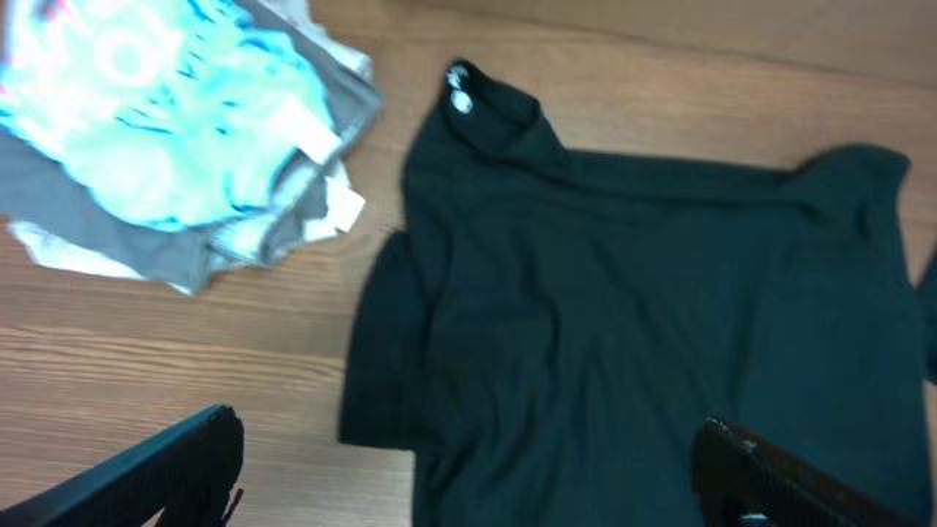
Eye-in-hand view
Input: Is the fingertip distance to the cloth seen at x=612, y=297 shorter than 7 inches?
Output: no
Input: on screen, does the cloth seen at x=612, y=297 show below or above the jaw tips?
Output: above
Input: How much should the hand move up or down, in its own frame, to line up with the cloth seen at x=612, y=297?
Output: down 6.7 inches
